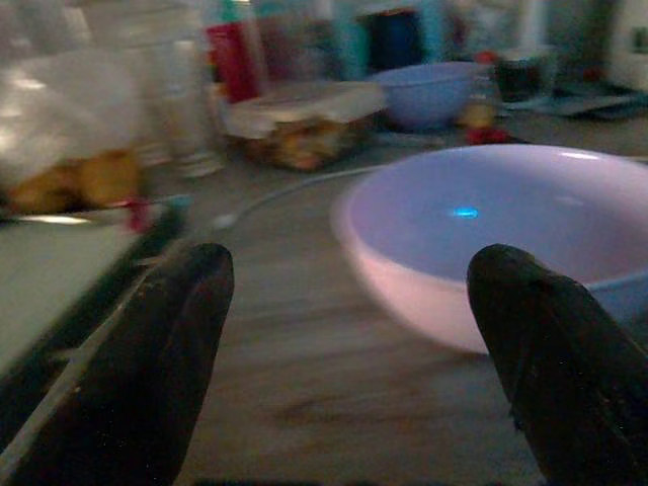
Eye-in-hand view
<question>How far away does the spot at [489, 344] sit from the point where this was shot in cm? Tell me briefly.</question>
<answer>9.0 centimetres from the camera.</answer>
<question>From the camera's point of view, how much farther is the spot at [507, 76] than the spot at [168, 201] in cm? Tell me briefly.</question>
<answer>I'd say 14.7 centimetres.</answer>
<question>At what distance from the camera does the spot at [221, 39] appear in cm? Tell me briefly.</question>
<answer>Somewhere near 52.9 centimetres.</answer>
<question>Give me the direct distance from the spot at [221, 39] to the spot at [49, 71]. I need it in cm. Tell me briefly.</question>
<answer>roughly 20.1 centimetres</answer>
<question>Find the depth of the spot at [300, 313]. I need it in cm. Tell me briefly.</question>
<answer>Its depth is about 24.8 centimetres.</answer>
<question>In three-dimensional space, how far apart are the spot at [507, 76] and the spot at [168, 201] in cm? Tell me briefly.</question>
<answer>Just about 44.9 centimetres.</answer>
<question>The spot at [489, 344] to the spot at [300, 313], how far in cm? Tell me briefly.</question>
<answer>Looks like 16.7 centimetres.</answer>
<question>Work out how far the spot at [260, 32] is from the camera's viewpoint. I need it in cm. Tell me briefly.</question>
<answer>Approximately 52.8 centimetres.</answer>
